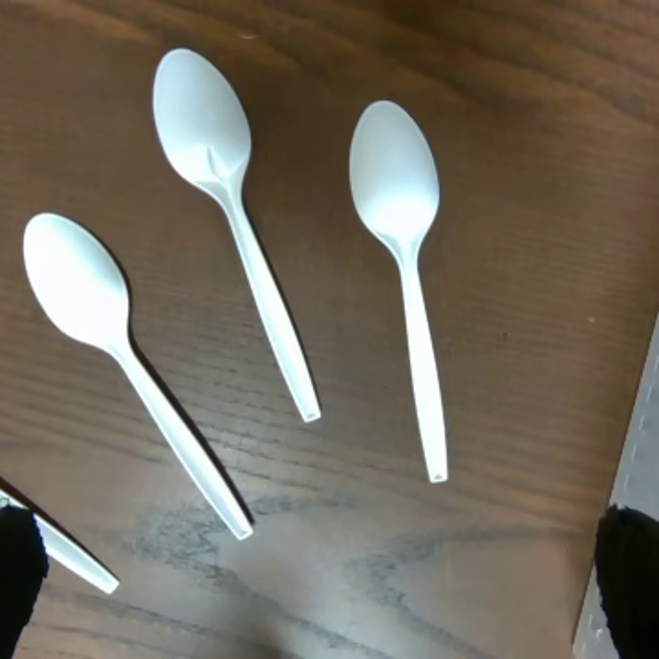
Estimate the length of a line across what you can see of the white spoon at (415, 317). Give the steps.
Real span: about 17.0 cm
Opposite edges: (380, 101), (443, 480)
Span in pixels = sqrt((443 - 380)^2 + (480 - 101)^2) = 384 px
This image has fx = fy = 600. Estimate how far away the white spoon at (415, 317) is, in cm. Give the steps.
Distance from the camera = focal length * real span / span in pixels = 600 * 17.0 / 384 = 26.6 cm
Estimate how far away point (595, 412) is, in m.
0.272
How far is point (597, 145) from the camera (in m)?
0.259
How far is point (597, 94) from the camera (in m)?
0.256
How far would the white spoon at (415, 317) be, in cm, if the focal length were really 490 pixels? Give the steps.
Distance from the camera = focal length * real span / span in pixels = 490 * 17.0 / 384 = 21.7 cm
